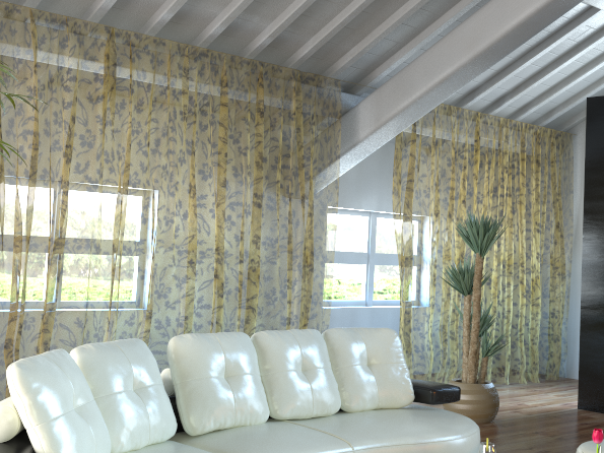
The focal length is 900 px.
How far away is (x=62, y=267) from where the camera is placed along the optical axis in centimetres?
1051

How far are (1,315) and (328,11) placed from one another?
564 cm

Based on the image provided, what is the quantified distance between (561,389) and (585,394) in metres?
1.16

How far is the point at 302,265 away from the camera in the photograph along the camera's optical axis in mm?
11224

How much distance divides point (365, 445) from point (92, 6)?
3.36 m

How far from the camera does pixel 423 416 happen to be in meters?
4.55

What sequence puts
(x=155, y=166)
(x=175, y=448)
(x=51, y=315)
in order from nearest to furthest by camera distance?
(x=175, y=448) → (x=155, y=166) → (x=51, y=315)

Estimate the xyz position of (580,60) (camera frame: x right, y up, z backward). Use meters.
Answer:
(2.58, 1.54, -8.20)

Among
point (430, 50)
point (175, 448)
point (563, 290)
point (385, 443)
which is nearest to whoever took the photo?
point (175, 448)

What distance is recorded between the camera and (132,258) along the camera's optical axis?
10640 mm

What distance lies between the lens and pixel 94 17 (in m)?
5.79

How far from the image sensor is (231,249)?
37.8ft

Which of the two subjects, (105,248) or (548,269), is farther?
(548,269)

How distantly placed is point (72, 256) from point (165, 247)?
43.2 inches

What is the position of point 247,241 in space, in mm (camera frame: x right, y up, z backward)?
(-679, -180, -11259)

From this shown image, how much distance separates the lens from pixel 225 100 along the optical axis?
16.1 m

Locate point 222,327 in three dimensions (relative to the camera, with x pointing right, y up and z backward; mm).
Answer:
(-887, -1132, -10243)

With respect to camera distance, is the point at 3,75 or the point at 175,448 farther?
the point at 3,75

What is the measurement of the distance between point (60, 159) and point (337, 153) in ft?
12.1

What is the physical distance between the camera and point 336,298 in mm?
8584

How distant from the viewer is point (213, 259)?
1130cm

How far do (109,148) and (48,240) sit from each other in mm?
1278

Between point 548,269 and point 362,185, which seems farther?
point 548,269
